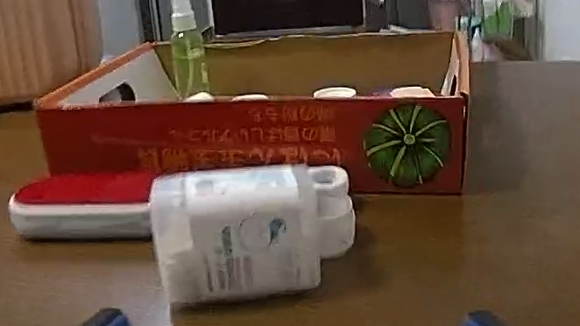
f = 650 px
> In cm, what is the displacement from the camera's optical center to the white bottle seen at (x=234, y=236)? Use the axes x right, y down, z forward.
[-3.1, 3.6, 31.7]
